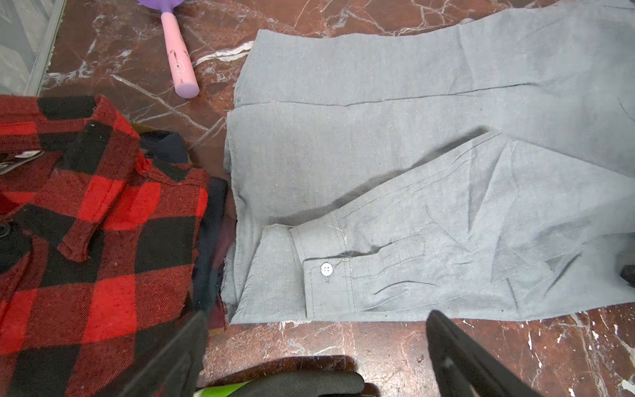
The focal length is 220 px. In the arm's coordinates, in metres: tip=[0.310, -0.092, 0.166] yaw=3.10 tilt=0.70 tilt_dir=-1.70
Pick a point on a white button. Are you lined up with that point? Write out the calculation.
White button: at (326, 268)
Where the gripper would land if lowered vertically: (304, 284)
Offset right in the picture: about 0.022 m
Offset up in the picture: about 0.014 m
Picture right, in the arm's axes = (cos(yaw), sin(yaw)) = (cos(3.10), sin(3.10)) = (-0.999, 0.042)
Picture up, in the arm's axes = (-sin(yaw), cos(yaw)) = (-0.042, -0.999)
Move = offset right * picture right + offset up * picture up = 0.022 * (-0.999, 0.042) + 0.014 * (-0.042, -0.999) = (-0.023, -0.013) m
New position = tip + move = (0.310, -0.092) + (-0.023, -0.013) = (0.287, -0.105) m
Length of the move = sqrt((-0.023)^2 + (-0.013)^2) = 0.026 m
Lined up (within 0.02 m)? 0.026 >= 0.02, so no
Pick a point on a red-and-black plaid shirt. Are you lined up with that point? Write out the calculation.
Red-and-black plaid shirt: at (86, 240)
Where the gripper would land if lowered vertically: (304, 284)
Offset right in the picture: about -0.165 m
Offset up in the picture: about 0.039 m
Picture right, in the arm's axes = (cos(yaw), sin(yaw)) = (cos(3.10), sin(3.10)) = (-0.999, 0.042)
Picture up, in the arm's axes = (-sin(yaw), cos(yaw)) = (-0.042, -0.999)
Move = offset right * picture right + offset up * picture up = -0.165 * (-0.999, 0.042) + 0.039 * (-0.042, -0.999) = (0.163, -0.046) m
New position = tip + move = (0.310, -0.092) + (0.163, -0.046) = (0.473, -0.138) m
Length of the move = sqrt(0.163^2 + (-0.046)^2) = 0.169 m
Lined up (within 0.02 m)? 0.169 >= 0.02, so no
